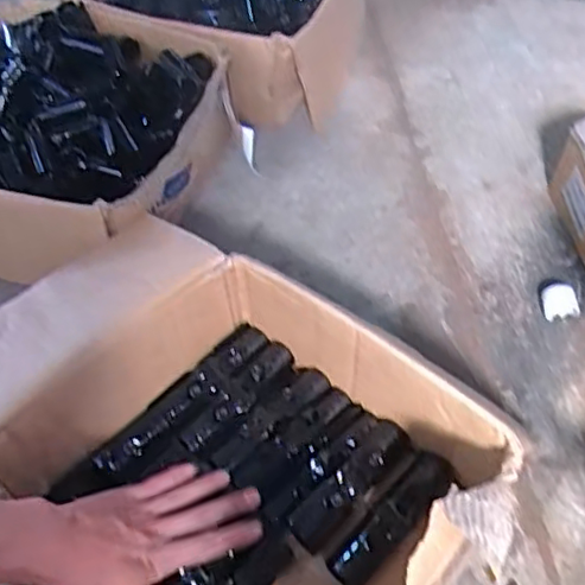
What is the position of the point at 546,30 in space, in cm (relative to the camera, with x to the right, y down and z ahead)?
(38.5, -39.7, 106.3)

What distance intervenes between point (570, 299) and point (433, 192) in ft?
0.711

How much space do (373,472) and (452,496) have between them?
154 mm

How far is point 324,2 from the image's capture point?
0.926 metres

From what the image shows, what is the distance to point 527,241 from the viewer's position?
834mm

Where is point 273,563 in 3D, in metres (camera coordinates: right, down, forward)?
(-0.015, 0.221, 0.613)

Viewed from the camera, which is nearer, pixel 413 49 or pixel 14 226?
pixel 14 226

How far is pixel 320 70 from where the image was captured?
0.944 meters

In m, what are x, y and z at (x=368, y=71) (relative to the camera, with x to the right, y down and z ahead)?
(0.110, -0.319, 1.023)

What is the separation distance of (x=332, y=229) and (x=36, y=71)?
1.243ft

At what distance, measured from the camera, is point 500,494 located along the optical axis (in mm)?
524

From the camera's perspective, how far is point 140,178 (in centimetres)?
77.0

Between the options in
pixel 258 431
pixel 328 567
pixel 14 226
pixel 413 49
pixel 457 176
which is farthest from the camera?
pixel 413 49

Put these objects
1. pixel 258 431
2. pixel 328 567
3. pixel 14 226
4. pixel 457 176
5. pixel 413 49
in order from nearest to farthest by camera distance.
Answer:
pixel 328 567 < pixel 258 431 < pixel 14 226 < pixel 457 176 < pixel 413 49

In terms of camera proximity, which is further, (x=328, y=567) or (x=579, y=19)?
(x=579, y=19)

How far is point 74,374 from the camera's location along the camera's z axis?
0.606 meters

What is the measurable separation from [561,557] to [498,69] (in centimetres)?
66.4

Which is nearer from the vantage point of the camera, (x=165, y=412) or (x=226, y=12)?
(x=165, y=412)

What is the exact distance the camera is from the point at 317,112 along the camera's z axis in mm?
945

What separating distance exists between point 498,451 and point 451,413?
46 mm

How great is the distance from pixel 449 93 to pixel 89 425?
25.71 inches

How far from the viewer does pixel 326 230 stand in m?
0.860

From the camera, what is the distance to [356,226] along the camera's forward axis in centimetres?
86.1
